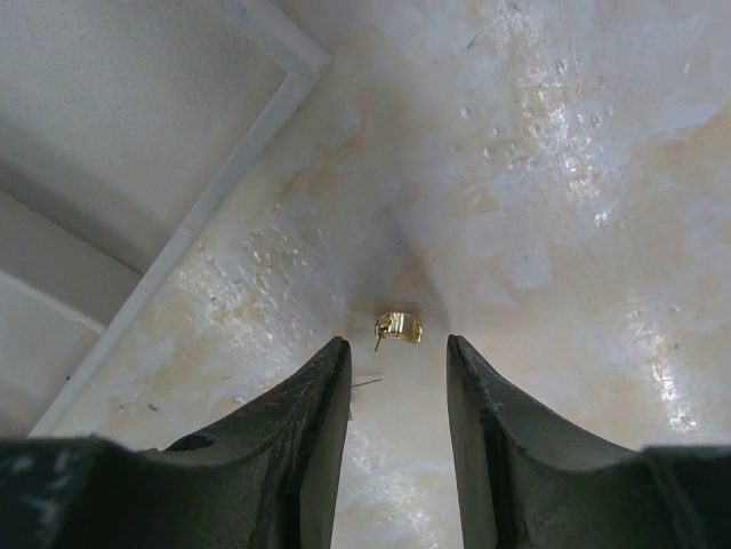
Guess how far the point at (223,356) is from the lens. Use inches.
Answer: 6.4 inches.
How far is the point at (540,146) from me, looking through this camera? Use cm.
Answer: 12.5 centimeters.
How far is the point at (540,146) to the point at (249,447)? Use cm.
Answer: 10.0 centimeters.
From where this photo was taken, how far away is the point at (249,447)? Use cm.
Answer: 7.2 centimeters.
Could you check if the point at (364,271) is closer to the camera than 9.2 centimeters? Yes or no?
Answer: No.
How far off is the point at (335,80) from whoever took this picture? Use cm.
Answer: 12.1 centimeters.
